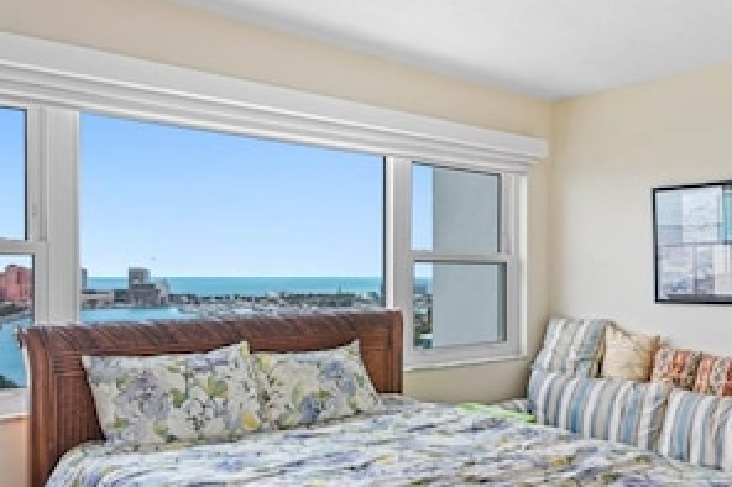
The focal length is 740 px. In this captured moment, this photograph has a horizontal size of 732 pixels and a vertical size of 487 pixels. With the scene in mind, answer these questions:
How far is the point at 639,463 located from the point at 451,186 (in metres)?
2.41

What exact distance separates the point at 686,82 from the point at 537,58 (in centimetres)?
87

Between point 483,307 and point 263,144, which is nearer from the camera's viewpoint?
point 263,144

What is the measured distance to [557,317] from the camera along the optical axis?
4.52m

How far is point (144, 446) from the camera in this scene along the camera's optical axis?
9.33 ft

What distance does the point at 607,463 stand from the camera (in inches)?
90.4

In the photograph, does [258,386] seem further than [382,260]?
No

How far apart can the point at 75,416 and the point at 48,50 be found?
135 centimetres

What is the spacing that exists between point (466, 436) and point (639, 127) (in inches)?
89.4

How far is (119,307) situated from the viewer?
334 cm

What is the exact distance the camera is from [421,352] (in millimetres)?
4152

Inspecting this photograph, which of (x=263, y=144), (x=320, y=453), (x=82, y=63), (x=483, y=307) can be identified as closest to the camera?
(x=320, y=453)

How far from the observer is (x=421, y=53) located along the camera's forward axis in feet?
12.5

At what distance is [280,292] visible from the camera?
3.79 meters

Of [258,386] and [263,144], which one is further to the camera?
[263,144]

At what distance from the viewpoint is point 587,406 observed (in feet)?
12.0

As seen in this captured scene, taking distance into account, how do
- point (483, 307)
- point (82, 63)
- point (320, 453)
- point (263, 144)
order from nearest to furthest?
point (320, 453), point (82, 63), point (263, 144), point (483, 307)

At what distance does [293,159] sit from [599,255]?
6.19ft

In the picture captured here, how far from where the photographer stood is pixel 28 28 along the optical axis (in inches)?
120

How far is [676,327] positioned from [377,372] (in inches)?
65.0

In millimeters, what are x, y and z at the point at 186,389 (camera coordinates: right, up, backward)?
(-649, -557, -3001)

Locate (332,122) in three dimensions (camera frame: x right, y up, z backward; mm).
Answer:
(-133, 585, -3727)

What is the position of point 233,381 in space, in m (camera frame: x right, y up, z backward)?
(-0.50, -0.55, -3.11)
